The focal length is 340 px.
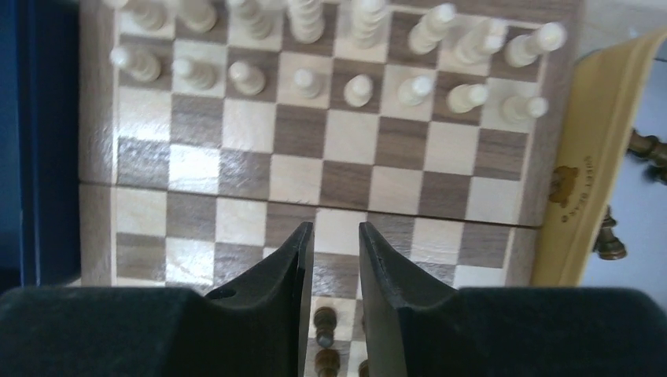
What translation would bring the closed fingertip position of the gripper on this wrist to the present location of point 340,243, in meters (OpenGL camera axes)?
(0.002, -0.015, -0.064)

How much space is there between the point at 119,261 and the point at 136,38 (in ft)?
0.440

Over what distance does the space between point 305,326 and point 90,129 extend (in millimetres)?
181

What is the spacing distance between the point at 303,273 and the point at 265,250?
0.117 m

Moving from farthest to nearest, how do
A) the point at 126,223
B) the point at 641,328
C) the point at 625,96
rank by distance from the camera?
the point at 126,223 > the point at 625,96 > the point at 641,328

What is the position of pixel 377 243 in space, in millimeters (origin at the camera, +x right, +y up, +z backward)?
(13, -16, -115)

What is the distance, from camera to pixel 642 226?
0.790 feet

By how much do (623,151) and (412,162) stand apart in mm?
109

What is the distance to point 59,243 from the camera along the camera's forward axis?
196 mm

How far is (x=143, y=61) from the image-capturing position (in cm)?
18.6

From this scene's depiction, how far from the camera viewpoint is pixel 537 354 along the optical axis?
0.100ft

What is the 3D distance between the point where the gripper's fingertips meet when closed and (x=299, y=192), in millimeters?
65

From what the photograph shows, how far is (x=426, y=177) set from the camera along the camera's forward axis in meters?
0.209

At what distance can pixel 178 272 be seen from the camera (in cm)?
21.5

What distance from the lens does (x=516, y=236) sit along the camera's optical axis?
216 mm

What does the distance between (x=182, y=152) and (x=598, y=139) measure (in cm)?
24.1

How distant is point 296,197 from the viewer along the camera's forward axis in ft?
0.685

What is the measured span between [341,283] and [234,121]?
0.120 m

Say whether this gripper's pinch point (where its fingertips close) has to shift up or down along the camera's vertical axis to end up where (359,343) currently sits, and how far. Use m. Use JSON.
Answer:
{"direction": "down", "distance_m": 0.084}

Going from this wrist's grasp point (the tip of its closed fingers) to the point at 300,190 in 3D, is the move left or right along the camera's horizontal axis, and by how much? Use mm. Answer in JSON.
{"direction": "left", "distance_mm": 23}

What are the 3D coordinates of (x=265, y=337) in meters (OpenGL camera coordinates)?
(-0.012, -0.024, -0.056)

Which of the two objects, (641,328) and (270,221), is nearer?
(641,328)

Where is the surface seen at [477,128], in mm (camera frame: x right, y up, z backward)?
(83, 40, -205)

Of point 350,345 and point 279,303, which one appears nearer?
point 279,303

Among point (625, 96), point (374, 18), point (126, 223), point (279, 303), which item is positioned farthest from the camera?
point (126, 223)

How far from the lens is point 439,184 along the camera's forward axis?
0.688 ft

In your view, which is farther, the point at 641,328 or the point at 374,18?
the point at 374,18
